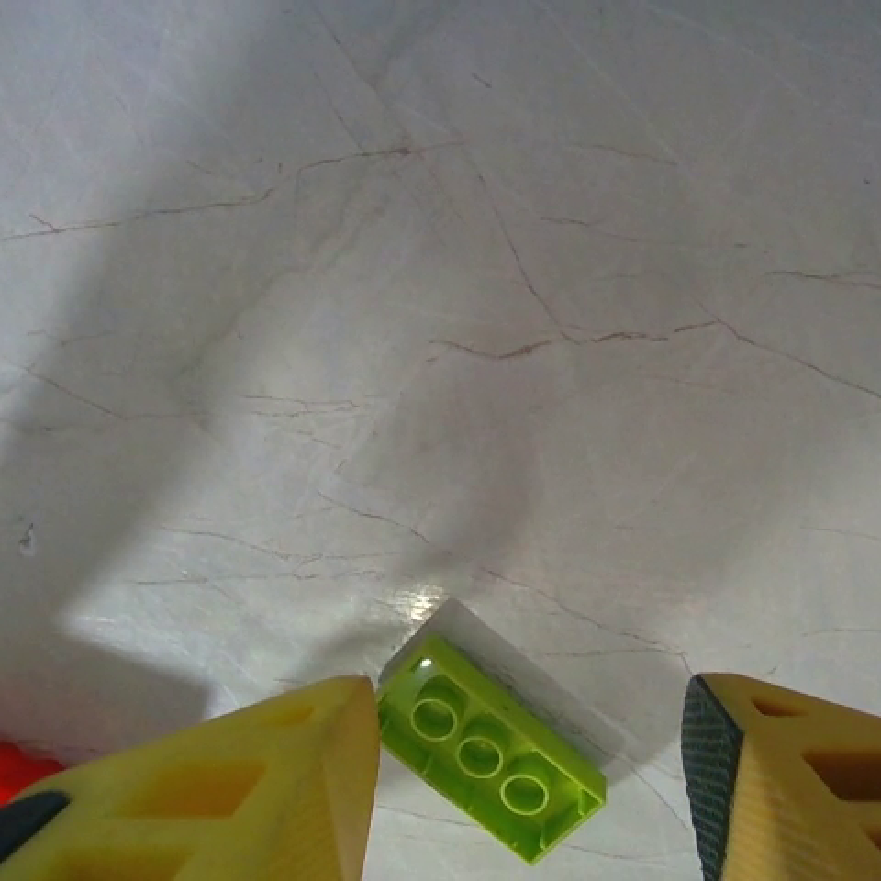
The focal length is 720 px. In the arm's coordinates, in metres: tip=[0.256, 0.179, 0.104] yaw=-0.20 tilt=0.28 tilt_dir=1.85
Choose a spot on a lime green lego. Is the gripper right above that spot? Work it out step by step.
Lime green lego: at (457, 729)
Where the gripper would land: (577, 503)
Offset right in the image ≈ -0.032 m
Offset up in the image ≈ -0.060 m
Image right, in the arm's axes = (cos(yaw), sin(yaw)) = (cos(-0.20), sin(-0.20)) = (0.980, -0.199)
Image up, in the arm's axes = (-sin(yaw), cos(yaw)) = (0.199, 0.980)
Move = offset right · image right + offset up · image up = -0.032 · (0.980, -0.199) + (-0.060) · (0.199, 0.980) = (-0.043, -0.052) m
New position = tip + move = (0.256, 0.179) + (-0.043, -0.052) = (0.213, 0.127) m
Length of the move = √((-0.043)² + (-0.052)²) = 0.067 m
Lined up (within 0.02 m)? 0.067 ≥ 0.02, so no
